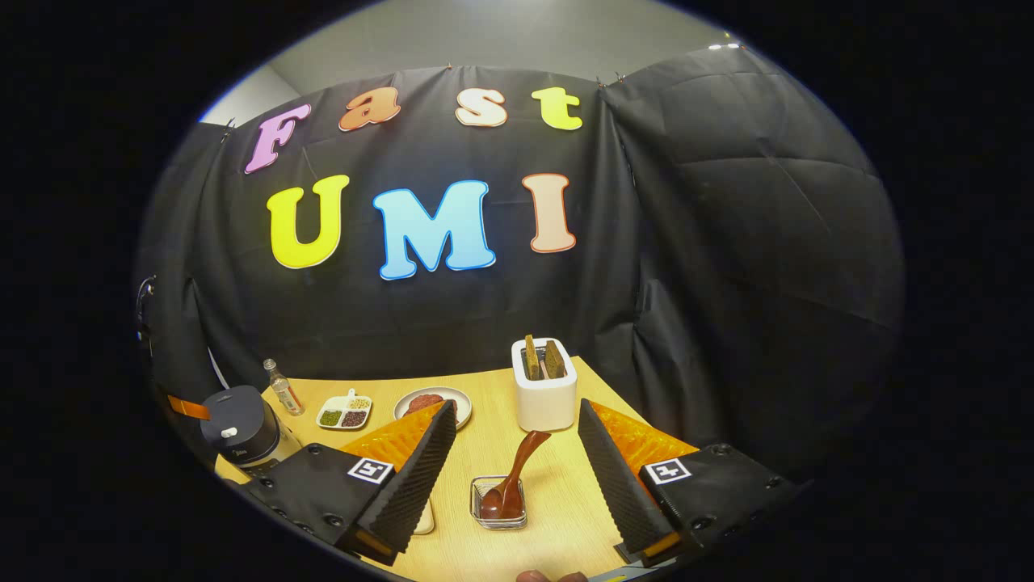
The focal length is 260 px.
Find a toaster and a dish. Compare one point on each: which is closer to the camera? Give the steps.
Toaster: pixel (544, 394), depth ≈ 46.1 cm
Dish: pixel (345, 411), depth ≈ 52.1 cm
Depths: 46.1 < 52.1
Closer: toaster
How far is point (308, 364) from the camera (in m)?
0.676
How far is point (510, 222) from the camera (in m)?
0.790
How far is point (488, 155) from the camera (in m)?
0.735
